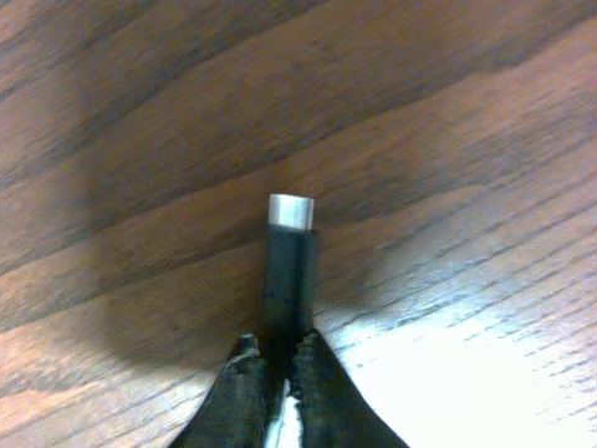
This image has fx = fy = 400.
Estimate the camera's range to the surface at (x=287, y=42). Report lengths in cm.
Roughly 8.2 cm.

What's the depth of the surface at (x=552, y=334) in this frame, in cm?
Roughly 9.6 cm.

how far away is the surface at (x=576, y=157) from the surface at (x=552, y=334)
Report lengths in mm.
Roughly 40 mm.

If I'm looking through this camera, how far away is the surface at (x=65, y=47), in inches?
Roughly 3.2 in.

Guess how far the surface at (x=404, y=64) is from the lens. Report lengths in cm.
Roughly 8.3 cm.

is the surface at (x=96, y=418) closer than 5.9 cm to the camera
No.

